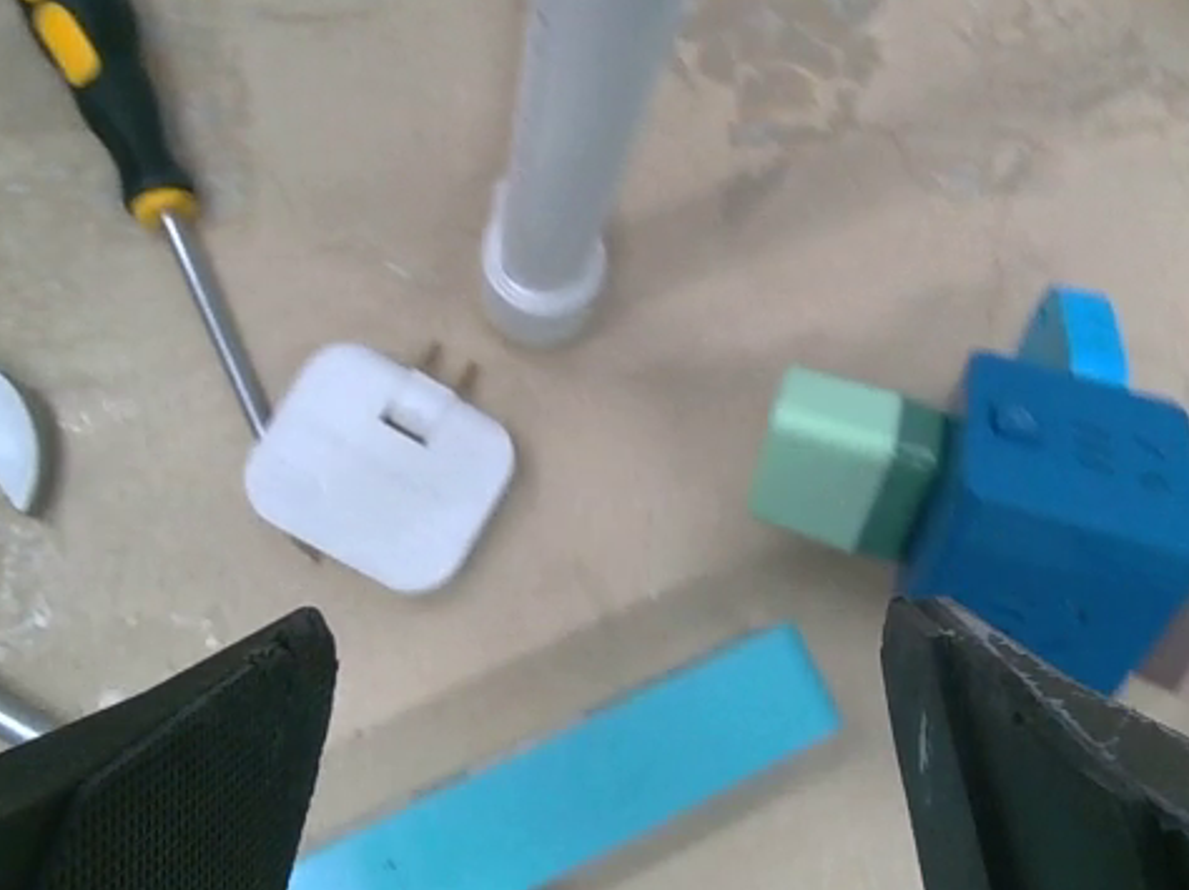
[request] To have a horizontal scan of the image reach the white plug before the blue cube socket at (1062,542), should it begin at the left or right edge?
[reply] Left
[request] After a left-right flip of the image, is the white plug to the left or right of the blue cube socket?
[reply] Right
